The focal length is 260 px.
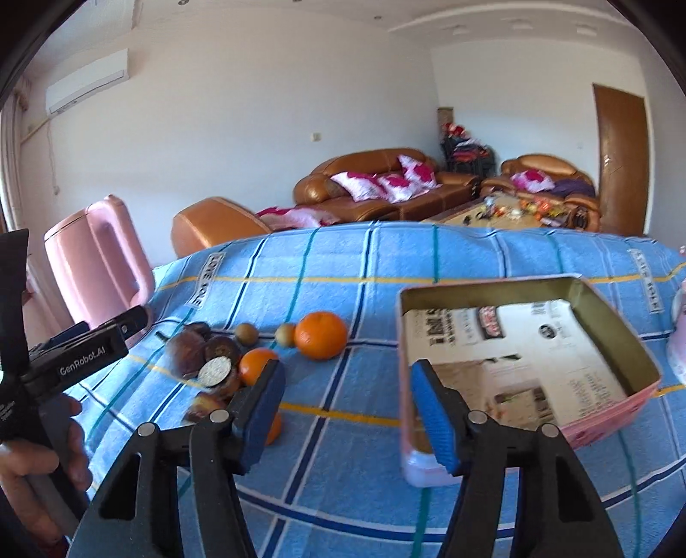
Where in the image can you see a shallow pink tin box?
(600, 406)

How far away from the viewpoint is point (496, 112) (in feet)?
8.927

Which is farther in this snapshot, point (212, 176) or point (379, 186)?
point (379, 186)

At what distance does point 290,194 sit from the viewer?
2393mm

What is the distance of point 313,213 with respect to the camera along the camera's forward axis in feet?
4.724

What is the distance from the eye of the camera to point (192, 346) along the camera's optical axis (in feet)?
0.712

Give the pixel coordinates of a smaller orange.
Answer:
(256, 365)

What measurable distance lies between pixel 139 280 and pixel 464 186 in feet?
10.247

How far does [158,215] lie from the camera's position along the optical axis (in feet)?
5.451

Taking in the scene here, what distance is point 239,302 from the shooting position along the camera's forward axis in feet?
1.032

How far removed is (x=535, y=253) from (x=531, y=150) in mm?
3965

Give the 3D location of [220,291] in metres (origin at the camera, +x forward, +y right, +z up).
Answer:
(0.329, -0.170, 0.006)

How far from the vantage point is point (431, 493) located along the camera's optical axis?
116 mm

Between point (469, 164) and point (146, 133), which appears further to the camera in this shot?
point (469, 164)

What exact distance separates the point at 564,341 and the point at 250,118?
256.6cm

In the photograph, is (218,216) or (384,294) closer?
(384,294)

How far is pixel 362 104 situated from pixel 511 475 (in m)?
3.369

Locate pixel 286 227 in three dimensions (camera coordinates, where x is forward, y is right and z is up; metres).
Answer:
(1.346, -0.315, 0.364)

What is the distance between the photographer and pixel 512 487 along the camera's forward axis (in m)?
0.102
